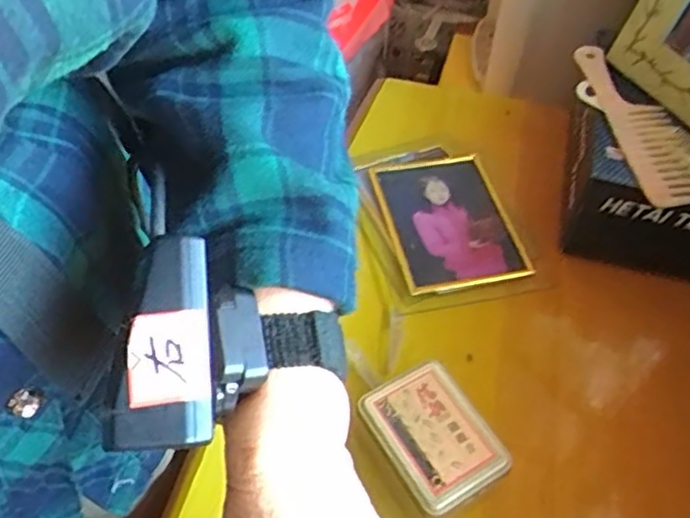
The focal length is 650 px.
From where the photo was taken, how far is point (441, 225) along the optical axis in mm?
700

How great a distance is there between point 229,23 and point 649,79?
57.1 centimetres

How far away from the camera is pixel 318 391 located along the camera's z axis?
0.232 m

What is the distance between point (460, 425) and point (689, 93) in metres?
0.412

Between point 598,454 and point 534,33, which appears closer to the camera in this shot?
point 598,454

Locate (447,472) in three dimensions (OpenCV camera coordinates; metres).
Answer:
(0.077, 0.159, 0.478)

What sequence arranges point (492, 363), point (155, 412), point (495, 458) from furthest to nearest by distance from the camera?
point (492, 363)
point (495, 458)
point (155, 412)

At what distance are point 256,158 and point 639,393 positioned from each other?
0.477m

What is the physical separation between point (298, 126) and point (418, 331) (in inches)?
16.08

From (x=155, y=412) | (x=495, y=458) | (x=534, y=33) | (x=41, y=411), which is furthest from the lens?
(x=534, y=33)

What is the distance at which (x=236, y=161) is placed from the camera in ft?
0.760

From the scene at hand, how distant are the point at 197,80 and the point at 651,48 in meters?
0.576

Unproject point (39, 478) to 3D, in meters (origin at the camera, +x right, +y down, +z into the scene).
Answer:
(-0.136, 0.098, 0.297)

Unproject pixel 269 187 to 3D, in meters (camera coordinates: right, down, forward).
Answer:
(-0.027, -0.026, 0.235)

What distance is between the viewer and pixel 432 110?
2.804 ft

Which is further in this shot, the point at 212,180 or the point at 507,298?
the point at 507,298

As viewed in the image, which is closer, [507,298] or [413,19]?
[507,298]

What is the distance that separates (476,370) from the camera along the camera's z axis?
602mm

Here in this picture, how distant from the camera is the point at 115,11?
0.528 feet

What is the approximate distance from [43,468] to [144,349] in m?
0.129

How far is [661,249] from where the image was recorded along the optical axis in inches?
25.07

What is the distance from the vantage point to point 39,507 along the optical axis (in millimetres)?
318

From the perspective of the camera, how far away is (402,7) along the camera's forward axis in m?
1.439
